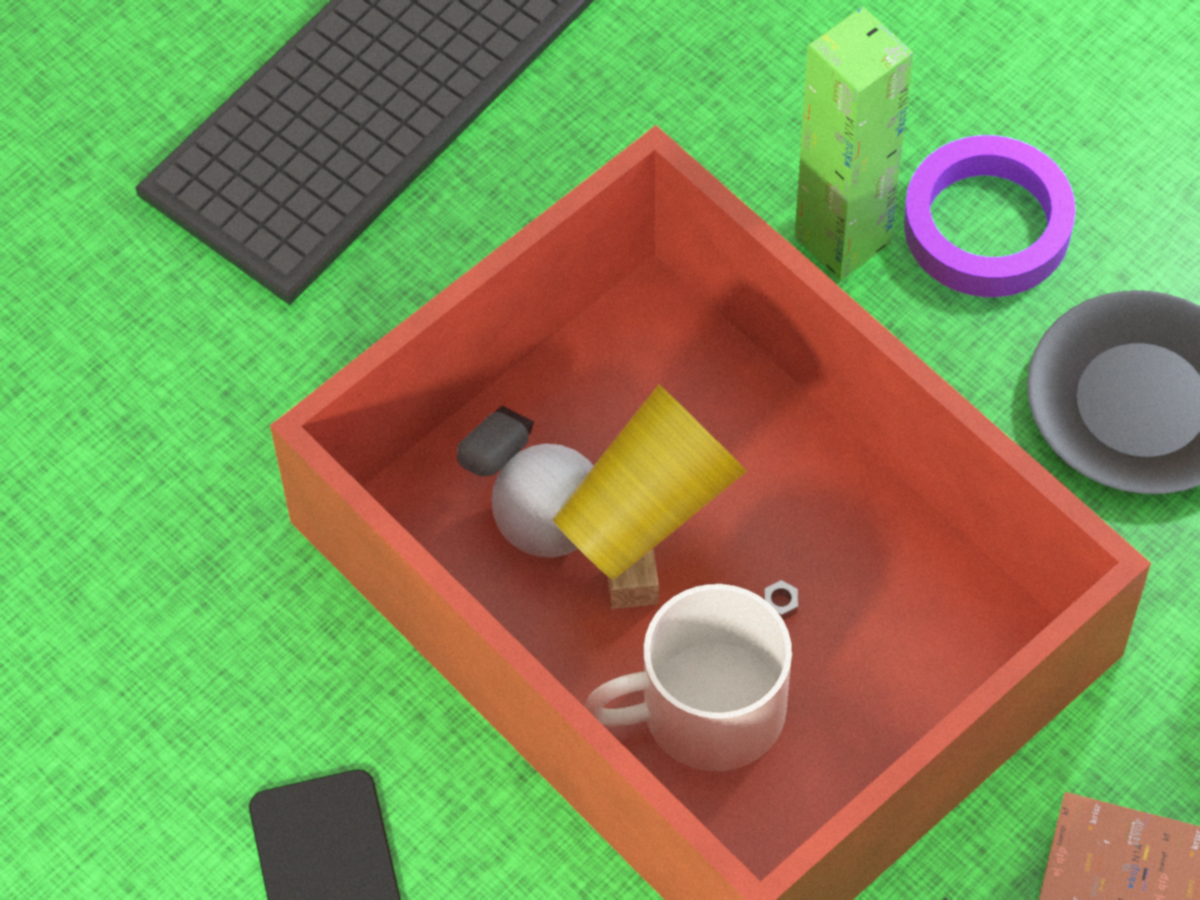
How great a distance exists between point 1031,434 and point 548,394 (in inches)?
11.59

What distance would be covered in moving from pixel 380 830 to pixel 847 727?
27.5 centimetres

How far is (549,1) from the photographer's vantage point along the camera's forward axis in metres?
2.109

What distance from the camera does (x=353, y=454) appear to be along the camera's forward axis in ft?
6.288

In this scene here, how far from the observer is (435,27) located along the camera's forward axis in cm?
210.1

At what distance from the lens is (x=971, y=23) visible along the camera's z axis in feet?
6.945

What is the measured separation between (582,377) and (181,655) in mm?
299

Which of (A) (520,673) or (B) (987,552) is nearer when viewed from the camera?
(A) (520,673)

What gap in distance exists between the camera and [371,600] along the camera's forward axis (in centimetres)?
191.6

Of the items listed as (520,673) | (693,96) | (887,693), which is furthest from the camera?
(693,96)

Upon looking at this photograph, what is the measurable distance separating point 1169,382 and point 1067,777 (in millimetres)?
270

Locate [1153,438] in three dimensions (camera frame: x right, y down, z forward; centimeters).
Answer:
(33.4, -0.7, 196.3)

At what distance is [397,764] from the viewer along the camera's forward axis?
1.872 metres

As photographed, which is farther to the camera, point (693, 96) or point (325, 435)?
point (693, 96)

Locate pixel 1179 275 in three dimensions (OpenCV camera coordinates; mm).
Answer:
(361, -109, 2022)

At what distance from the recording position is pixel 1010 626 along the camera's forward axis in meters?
1.905

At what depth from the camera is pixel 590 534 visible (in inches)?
72.34
